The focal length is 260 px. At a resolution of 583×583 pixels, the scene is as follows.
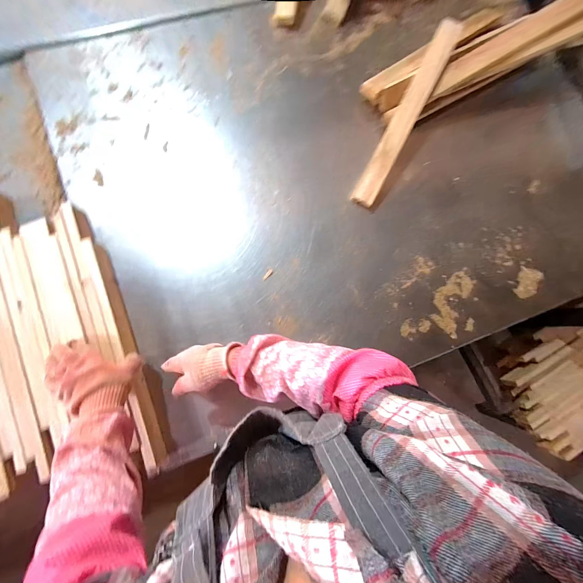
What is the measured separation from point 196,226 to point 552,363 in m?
1.092

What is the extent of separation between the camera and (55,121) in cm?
60.9

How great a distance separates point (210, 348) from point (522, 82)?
1.334 m

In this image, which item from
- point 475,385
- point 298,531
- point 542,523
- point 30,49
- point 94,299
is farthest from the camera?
point 475,385

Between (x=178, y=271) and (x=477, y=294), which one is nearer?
(x=178, y=271)

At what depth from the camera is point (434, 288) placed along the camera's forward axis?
2.099 ft

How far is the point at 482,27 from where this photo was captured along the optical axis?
2.405 feet

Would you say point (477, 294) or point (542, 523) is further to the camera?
point (477, 294)

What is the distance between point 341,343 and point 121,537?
450mm

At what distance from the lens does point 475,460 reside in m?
0.179

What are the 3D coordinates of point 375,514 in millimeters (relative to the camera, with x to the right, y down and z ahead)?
(54, 143, 169)

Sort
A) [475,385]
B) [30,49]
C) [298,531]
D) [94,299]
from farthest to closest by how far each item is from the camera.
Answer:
1. [475,385]
2. [30,49]
3. [94,299]
4. [298,531]

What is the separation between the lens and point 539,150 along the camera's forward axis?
0.809 metres

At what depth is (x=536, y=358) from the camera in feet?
2.609

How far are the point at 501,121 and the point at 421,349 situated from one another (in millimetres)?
765

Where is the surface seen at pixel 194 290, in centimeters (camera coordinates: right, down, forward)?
(-21.7, -0.2, 58.7)

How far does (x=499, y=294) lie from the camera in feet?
2.130

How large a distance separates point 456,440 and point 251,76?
0.845 meters

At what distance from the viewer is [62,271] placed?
1.697 ft

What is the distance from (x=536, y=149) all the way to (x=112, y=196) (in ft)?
3.947

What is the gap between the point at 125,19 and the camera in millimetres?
670

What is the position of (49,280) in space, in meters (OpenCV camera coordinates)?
(-0.477, -0.022, 0.520)

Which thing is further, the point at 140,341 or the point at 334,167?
the point at 334,167
